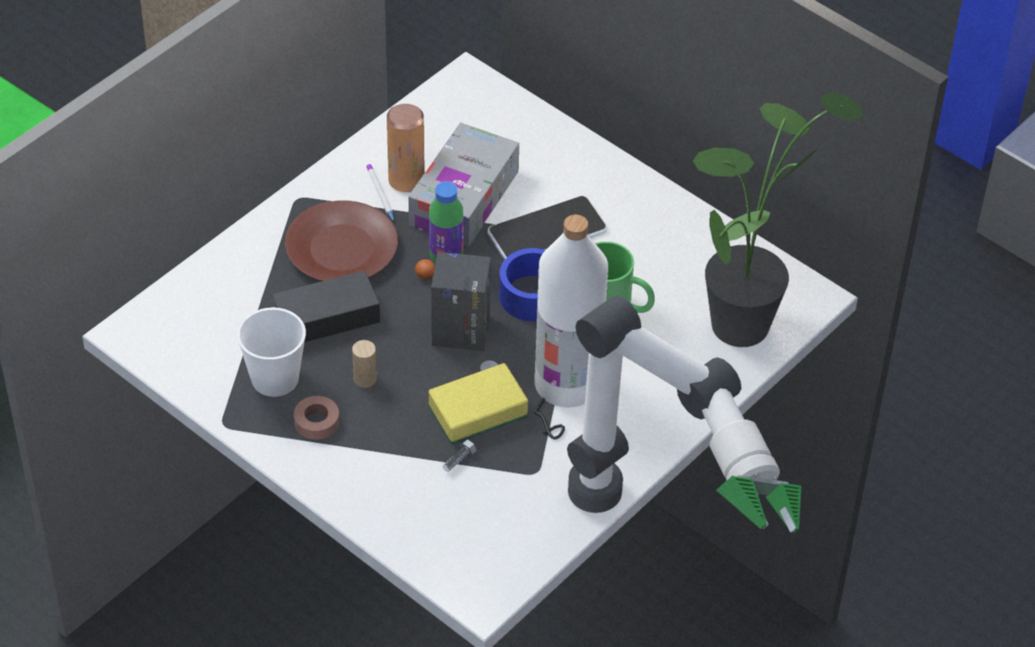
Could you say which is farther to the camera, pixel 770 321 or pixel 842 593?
pixel 842 593

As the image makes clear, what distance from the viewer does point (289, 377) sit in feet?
10.828

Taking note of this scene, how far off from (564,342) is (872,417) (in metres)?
0.732

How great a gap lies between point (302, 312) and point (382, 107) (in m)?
0.743

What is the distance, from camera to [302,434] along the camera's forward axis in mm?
3283

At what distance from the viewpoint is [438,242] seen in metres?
3.456

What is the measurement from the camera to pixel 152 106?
3551 mm

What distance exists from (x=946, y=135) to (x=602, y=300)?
6.220 ft

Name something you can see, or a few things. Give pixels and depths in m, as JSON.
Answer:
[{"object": "box", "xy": [331, 305], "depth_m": 3.383}]

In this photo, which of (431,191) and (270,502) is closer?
(431,191)

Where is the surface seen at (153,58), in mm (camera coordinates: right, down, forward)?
(-512, -372, 3496)

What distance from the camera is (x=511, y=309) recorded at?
11.225ft

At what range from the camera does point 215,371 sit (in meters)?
3.355

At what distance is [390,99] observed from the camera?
5.004 meters

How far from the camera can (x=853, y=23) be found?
332.3 cm

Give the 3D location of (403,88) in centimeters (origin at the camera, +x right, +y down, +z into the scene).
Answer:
(-22.9, -47.4, 502.6)

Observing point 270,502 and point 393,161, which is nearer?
point 393,161

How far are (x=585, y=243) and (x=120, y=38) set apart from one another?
2.223 meters
